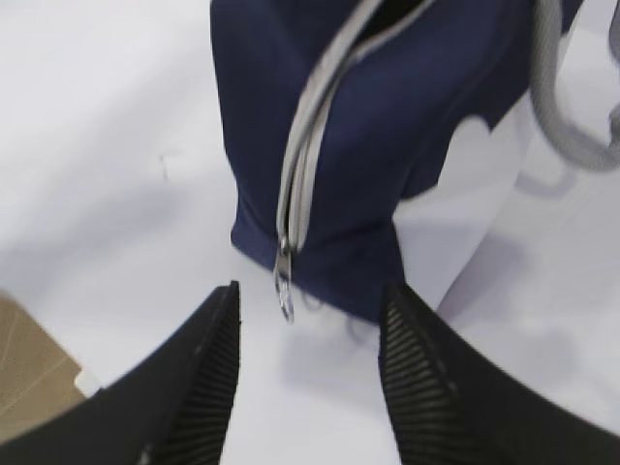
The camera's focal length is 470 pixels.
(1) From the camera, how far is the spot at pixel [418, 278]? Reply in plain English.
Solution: In camera coordinates, the spot at pixel [418, 278] has a depth of 0.261 m.
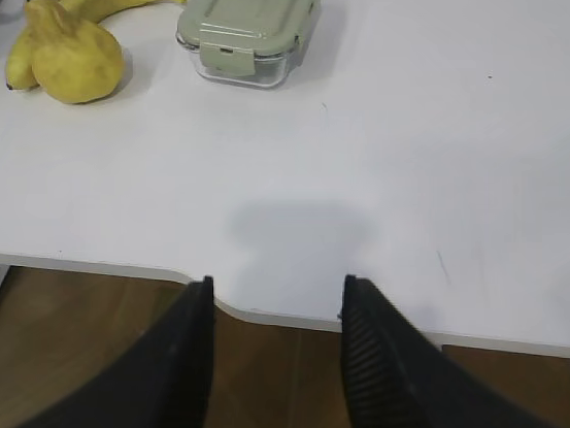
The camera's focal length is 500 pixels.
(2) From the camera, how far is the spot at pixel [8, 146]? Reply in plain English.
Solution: In camera coordinates, the spot at pixel [8, 146] has a depth of 0.416 m.
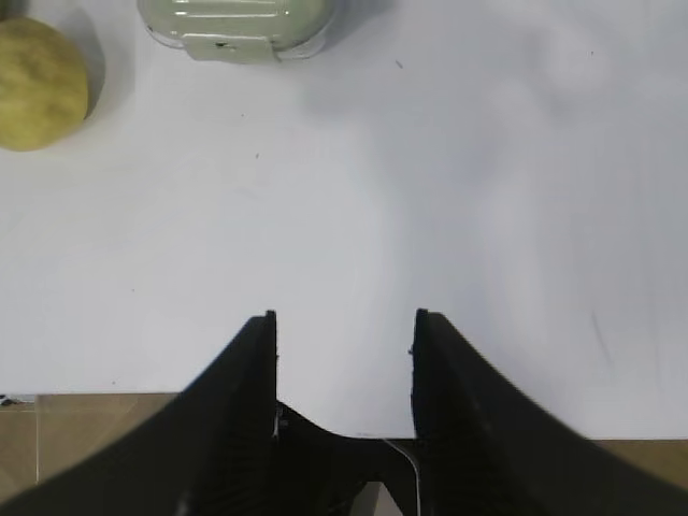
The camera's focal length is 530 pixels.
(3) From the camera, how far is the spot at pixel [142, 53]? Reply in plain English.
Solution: In camera coordinates, the spot at pixel [142, 53] has a depth of 0.321 m.
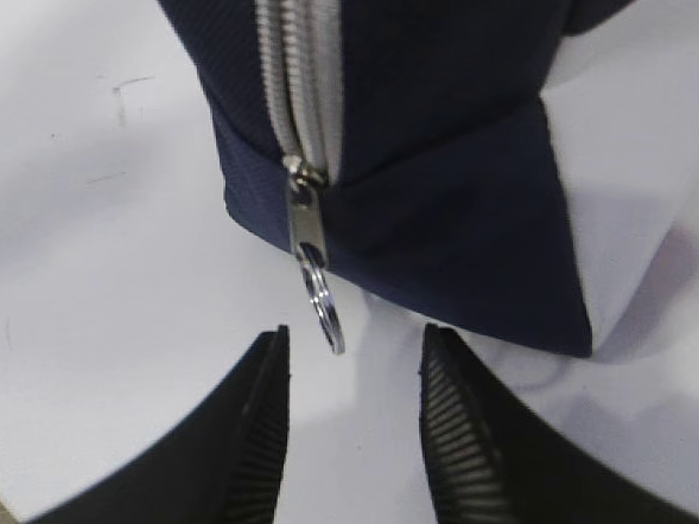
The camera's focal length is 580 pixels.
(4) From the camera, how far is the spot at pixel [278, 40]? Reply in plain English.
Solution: In camera coordinates, the spot at pixel [278, 40] has a depth of 0.095 m.
